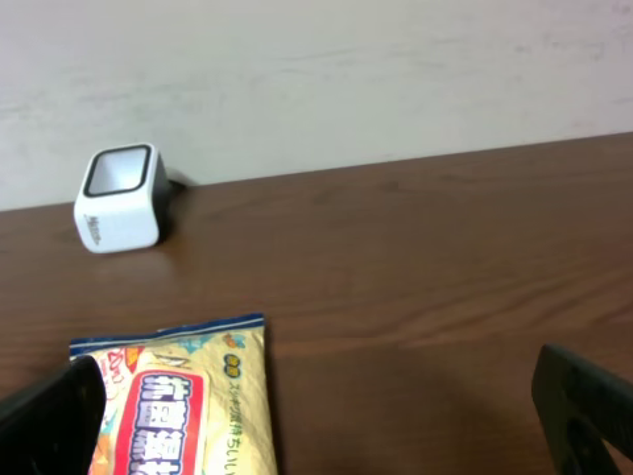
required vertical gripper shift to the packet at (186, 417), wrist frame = Down 4.6 inches.
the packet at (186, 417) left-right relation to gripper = Left.
